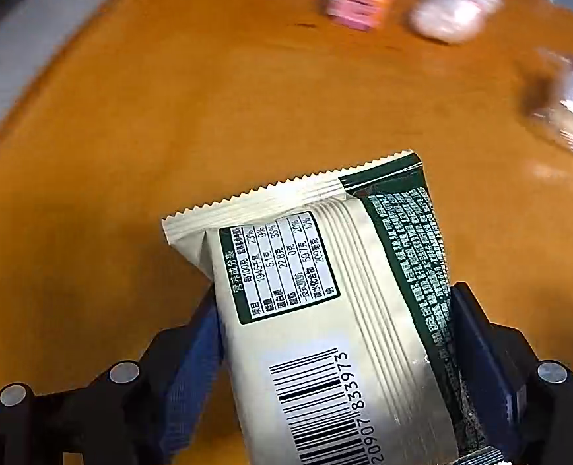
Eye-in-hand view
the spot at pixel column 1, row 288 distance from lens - 0.161 meters
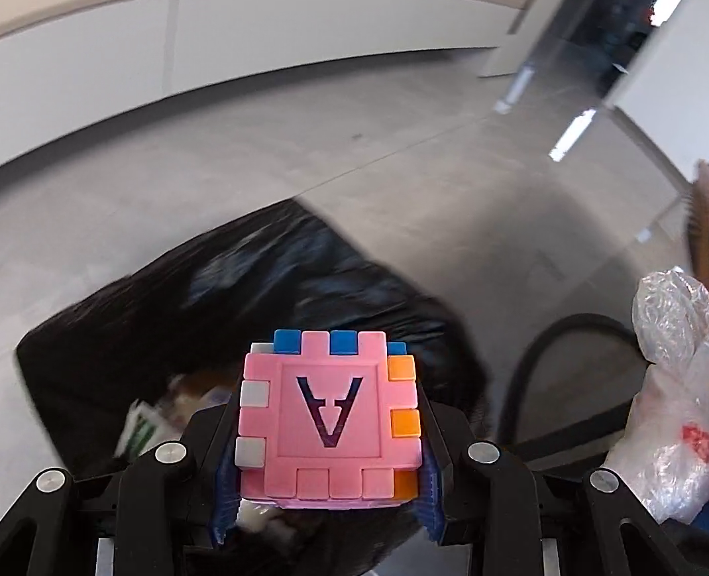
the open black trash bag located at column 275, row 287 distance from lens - 0.434 meters
